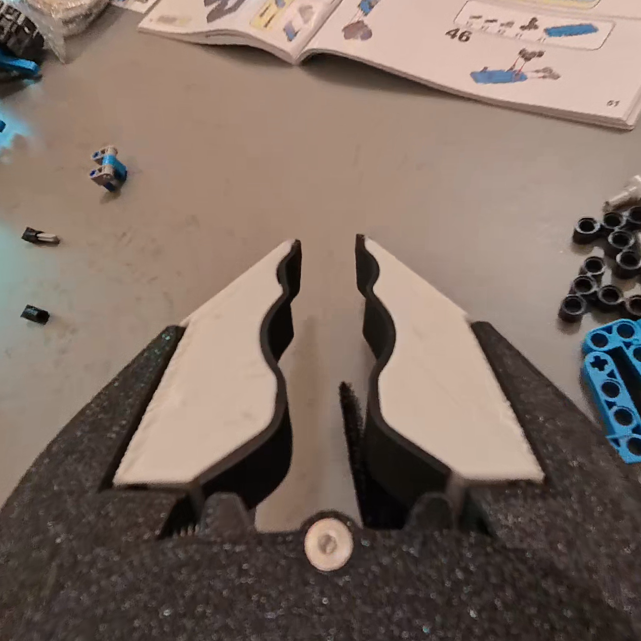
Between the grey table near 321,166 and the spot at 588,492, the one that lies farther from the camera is the grey table near 321,166.
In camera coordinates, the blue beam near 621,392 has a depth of twelve centimetres.
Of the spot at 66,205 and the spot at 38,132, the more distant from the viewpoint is the spot at 38,132.
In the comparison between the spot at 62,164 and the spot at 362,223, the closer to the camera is the spot at 362,223.
